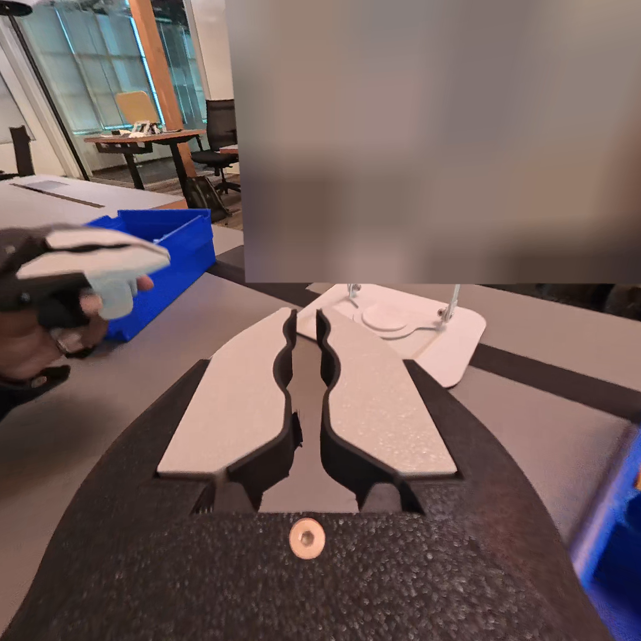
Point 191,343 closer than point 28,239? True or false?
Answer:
false
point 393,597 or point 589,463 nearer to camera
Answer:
point 393,597
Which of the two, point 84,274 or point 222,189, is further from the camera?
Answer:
point 222,189
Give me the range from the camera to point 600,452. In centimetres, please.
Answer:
26
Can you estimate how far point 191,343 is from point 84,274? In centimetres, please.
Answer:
20
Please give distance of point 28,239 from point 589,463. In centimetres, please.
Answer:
47
